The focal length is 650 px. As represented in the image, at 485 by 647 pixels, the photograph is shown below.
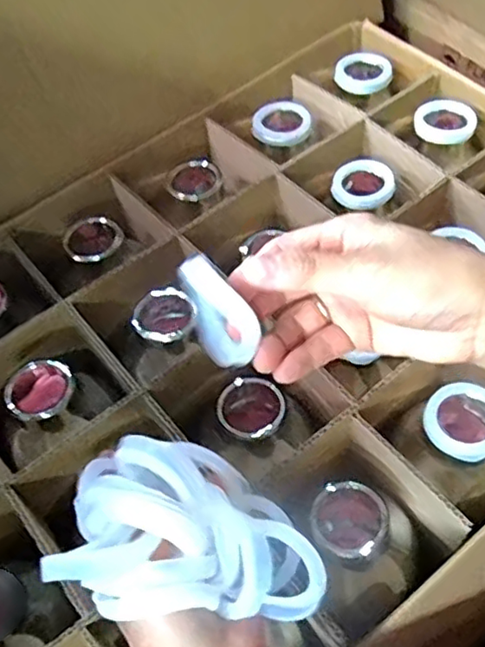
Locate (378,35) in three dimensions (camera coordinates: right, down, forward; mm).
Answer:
(148, -313, 730)

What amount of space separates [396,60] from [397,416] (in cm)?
40.9

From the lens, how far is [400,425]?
526 mm

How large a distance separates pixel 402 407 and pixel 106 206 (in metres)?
0.349

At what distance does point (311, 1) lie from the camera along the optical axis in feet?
2.323

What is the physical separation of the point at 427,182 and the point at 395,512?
1.027ft

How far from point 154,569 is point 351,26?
65.8 centimetres

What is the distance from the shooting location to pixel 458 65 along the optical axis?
0.791 m

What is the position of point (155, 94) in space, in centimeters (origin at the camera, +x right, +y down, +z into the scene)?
(-8.3, -21.9, 65.0)

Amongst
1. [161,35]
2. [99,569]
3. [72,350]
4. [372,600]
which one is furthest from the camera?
[161,35]

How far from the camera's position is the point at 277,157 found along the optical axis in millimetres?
662

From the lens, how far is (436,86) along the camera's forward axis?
0.689 m

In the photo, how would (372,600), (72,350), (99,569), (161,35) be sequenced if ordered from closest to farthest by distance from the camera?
(99,569) < (372,600) < (72,350) < (161,35)

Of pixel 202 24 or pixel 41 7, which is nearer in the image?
pixel 41 7

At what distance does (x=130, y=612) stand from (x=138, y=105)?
497 millimetres

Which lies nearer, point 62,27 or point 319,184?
point 62,27

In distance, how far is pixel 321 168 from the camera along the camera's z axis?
2.157ft

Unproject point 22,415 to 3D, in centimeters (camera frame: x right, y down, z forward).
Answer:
(-16.4, 6.9, 48.5)

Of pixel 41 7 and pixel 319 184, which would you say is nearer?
pixel 41 7

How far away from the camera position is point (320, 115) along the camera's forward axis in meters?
0.706

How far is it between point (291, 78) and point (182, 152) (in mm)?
145

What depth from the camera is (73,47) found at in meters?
0.599

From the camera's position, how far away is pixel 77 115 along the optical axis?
61.9 centimetres
